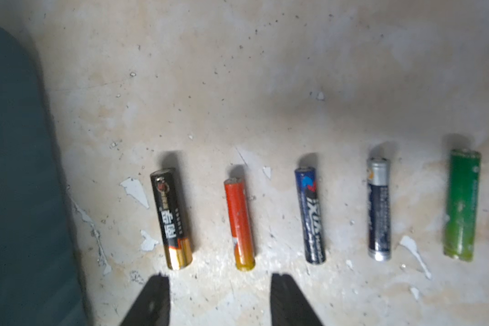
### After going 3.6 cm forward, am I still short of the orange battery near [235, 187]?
Yes

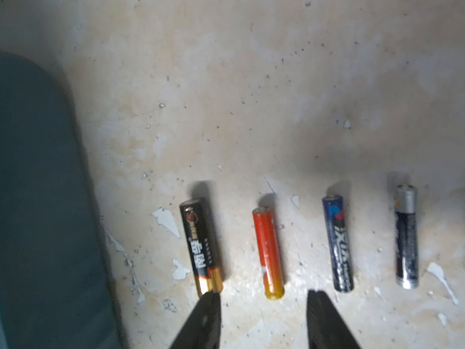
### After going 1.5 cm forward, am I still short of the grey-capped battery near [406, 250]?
Yes

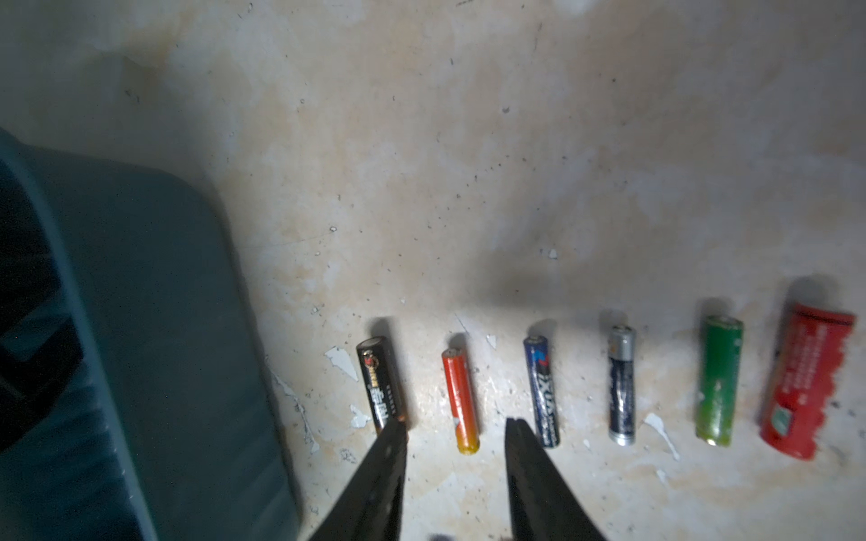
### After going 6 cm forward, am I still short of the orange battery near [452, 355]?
No

